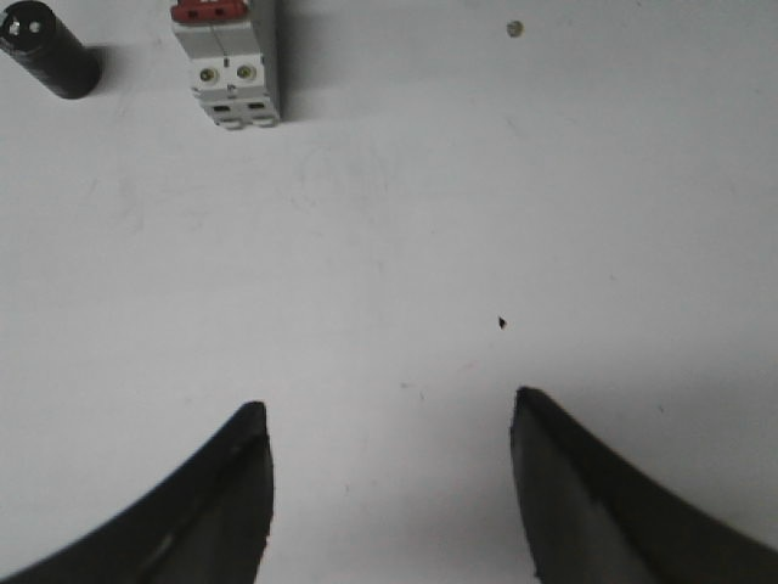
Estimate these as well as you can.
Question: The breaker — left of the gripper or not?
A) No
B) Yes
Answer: B

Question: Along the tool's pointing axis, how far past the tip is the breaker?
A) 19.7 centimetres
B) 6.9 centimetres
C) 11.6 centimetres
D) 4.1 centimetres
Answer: A

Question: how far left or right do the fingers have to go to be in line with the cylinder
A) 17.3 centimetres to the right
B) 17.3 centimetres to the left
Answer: B

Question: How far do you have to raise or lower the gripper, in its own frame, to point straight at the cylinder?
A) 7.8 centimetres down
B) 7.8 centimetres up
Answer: B

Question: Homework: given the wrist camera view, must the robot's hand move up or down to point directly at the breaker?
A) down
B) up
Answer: B

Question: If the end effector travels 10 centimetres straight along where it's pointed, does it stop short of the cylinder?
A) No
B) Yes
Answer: B

